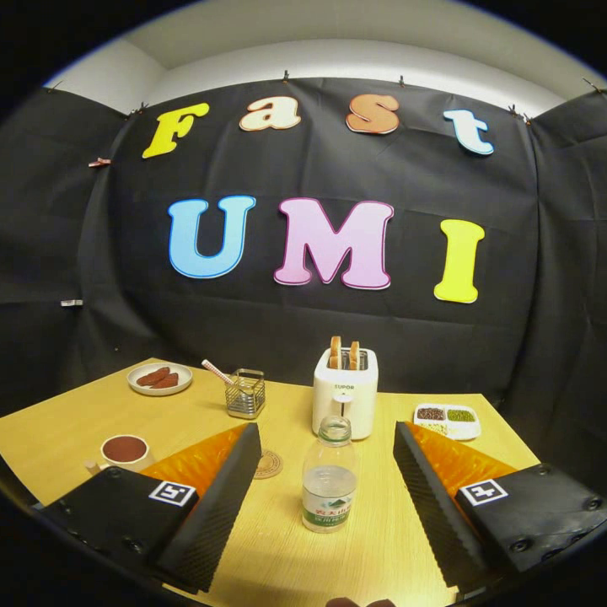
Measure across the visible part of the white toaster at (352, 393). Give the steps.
True size ~ 11.4 cm
Edges: (314, 390), (376, 395)
Size in pixels = sqrt((376 - 314)**2 + (395 - 390)**2) = 62 px
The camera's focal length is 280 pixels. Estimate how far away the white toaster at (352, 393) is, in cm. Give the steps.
Depth = focal length * true size / size in pixels = 280 * 11.4 / 62 = 51.5 cm
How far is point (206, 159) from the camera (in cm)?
79.1
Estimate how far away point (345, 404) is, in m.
0.475
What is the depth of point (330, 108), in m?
0.742
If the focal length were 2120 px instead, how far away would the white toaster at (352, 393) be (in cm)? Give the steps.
Depth = focal length * true size / size in pixels = 2120 * 11.4 / 62 = 389.8 cm
